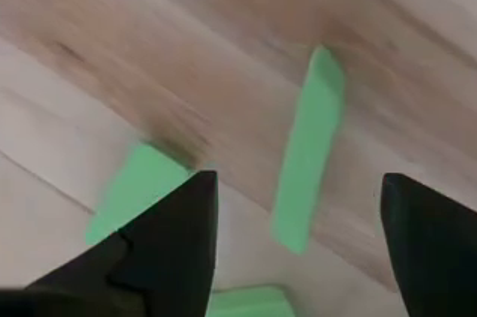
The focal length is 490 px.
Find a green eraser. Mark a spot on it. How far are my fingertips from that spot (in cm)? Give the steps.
Where the fingertips would meet: pixel (301, 191), depth ≈ 10.9 cm
Green eraser: pixel (322, 90), depth ≈ 13.5 cm
Forward = object depth − fingertip depth = 13.5 − 10.9 = 2.6 cm
Right of the fingertips ≈ 0.8 cm
Down from the fingertips ≈ -2.3 cm
Straight-line distance = √(forward² + right² + down²) = √(2.6² + 0.8² + (-2.3)²) = 3.6 cm
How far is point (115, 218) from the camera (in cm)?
16.9
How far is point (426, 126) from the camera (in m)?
0.140
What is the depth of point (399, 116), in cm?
14.1
